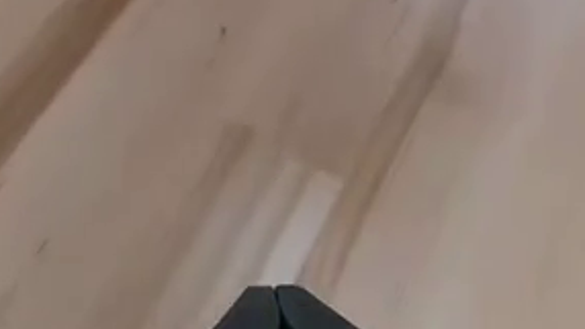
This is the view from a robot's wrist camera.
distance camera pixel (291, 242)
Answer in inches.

Maybe 8 inches.

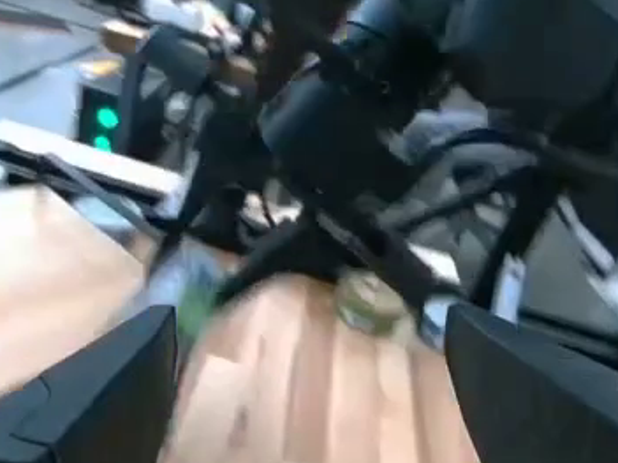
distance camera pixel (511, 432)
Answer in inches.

Maybe 3 inches.

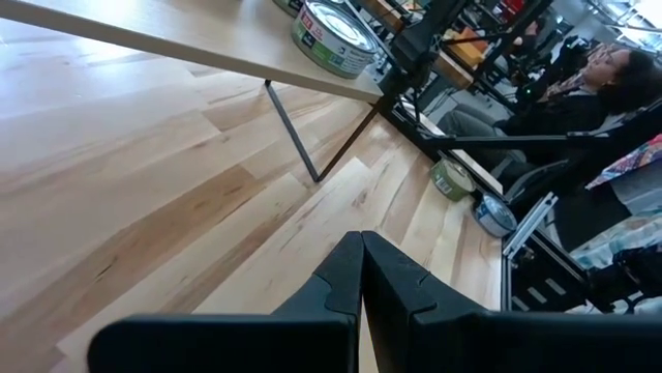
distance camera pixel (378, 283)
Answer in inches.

Maybe 3 inches.

